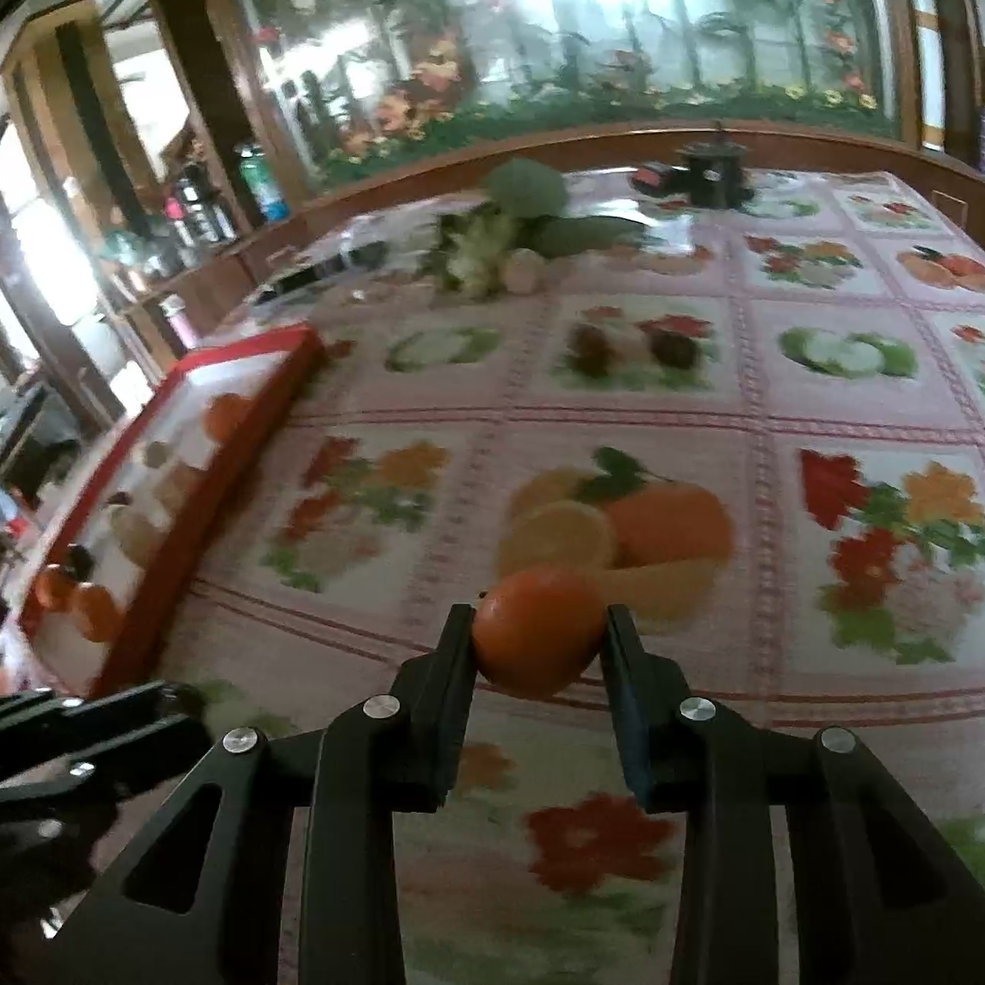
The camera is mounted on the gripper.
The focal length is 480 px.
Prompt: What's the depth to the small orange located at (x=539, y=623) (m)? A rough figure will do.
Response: 0.10 m.

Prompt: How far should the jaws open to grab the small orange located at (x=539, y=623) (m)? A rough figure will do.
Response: 0.03 m.

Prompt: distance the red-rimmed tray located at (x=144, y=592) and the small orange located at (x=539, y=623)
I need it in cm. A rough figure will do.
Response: 21 cm.

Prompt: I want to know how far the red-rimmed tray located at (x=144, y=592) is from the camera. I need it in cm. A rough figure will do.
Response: 17 cm.

